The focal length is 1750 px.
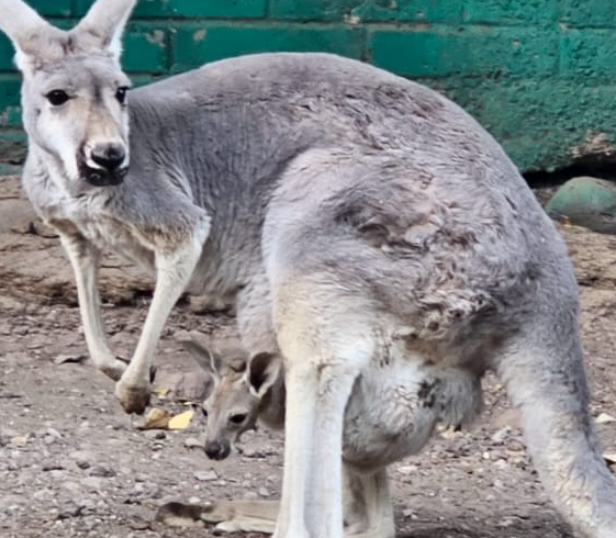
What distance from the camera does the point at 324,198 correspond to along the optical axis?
4123mm

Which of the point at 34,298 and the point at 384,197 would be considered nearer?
the point at 384,197

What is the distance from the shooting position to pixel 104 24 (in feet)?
14.1

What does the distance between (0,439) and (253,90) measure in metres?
1.46

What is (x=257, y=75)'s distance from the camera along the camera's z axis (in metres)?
4.40

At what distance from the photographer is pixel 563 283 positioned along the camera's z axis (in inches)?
163

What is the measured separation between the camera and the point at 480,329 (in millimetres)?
4096

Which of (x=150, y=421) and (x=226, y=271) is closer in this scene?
(x=226, y=271)

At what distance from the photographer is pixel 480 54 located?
22.1 ft

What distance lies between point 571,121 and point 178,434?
227 cm

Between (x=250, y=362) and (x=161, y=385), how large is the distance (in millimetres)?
1706

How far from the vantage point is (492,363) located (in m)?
4.15

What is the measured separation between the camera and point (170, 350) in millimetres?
6054

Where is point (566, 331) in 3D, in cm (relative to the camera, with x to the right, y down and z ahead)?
(60, 15, 410)

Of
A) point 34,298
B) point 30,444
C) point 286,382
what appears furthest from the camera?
point 34,298

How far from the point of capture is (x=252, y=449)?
5315 mm

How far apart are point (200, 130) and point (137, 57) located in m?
2.31

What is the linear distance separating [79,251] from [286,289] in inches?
26.5

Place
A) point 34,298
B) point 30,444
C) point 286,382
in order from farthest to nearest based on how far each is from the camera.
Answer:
point 34,298
point 30,444
point 286,382

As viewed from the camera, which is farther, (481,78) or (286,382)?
(481,78)

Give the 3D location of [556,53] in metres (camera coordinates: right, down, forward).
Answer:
(0.96, -0.83, 6.75)

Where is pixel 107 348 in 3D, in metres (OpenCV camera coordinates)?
(-0.52, 0.20, 4.51)

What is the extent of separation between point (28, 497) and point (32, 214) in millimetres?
1967
